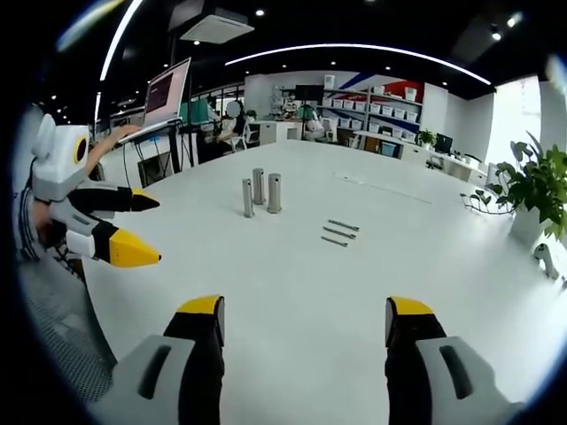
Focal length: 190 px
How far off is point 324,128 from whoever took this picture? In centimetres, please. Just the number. 407
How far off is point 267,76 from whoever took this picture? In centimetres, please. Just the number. 458
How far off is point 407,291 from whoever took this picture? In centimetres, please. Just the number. 18
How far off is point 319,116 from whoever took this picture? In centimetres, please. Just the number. 410
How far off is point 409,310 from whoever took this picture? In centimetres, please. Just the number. 8
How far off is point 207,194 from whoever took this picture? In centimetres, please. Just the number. 37
